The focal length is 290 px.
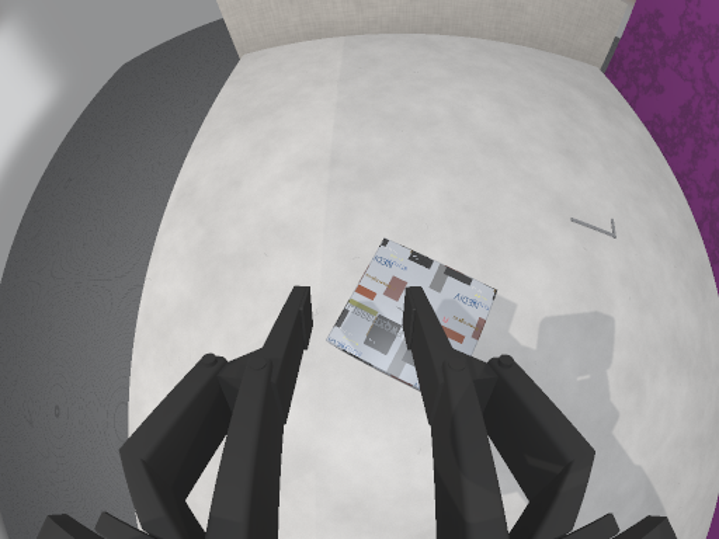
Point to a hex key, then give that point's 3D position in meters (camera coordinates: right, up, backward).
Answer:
(596, 228), at (0.241, 0.042, -0.222)

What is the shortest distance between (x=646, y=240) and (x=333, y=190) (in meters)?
0.362

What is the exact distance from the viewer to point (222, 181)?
28.5 cm

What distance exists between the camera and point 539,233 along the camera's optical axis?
0.751ft

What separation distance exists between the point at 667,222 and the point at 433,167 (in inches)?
13.31

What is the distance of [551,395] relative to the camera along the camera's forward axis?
17.8cm

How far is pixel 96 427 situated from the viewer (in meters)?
0.911

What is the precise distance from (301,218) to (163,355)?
0.186m

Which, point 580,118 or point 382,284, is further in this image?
point 580,118

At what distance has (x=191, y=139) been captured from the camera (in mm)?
1560

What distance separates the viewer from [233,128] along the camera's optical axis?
320 millimetres

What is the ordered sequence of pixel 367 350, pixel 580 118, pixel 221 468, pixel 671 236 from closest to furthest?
pixel 221 468
pixel 367 350
pixel 671 236
pixel 580 118

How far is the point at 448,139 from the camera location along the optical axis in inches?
10.94

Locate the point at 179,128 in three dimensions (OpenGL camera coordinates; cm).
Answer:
(-132.3, 103.5, -164.6)

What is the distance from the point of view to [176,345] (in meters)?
0.220

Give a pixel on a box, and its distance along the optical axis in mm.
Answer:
[384,303], 152 mm

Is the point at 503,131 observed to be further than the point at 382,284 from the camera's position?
Yes

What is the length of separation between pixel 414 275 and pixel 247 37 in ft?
1.797

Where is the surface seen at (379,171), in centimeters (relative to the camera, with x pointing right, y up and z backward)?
(2.0, 9.4, -26.7)
